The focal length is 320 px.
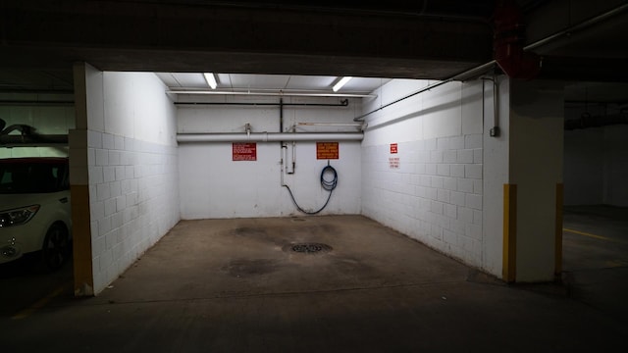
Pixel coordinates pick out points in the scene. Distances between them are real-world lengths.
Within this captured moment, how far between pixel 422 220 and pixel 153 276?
4.49 meters

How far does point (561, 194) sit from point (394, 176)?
336 cm

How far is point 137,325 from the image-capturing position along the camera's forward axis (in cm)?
296

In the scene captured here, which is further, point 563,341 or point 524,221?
point 524,221

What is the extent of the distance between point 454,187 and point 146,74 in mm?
5637

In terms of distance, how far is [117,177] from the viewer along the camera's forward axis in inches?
170

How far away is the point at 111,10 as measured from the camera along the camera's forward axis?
3.12m

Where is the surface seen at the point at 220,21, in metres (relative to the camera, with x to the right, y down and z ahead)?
(-0.95, -1.58, 3.27)

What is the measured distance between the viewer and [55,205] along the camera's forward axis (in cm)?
438

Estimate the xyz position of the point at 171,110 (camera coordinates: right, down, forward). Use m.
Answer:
(-3.43, -1.59, 7.72)

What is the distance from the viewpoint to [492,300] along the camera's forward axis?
3.43 m

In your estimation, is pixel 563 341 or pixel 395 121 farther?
pixel 395 121

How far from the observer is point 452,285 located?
388 centimetres

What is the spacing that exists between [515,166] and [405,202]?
9.46 ft

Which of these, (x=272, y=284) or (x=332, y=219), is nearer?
(x=272, y=284)

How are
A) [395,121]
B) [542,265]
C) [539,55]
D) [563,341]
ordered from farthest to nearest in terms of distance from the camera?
1. [395,121]
2. [542,265]
3. [539,55]
4. [563,341]

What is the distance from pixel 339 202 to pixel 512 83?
19.3 feet

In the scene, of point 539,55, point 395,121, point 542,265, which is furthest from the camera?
point 395,121

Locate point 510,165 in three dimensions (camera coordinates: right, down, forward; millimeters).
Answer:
(2339, -134, 3816)

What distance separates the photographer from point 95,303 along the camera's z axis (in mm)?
3434

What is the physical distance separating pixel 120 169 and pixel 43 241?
1283mm

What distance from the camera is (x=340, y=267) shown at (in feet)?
15.2

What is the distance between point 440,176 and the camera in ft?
17.5
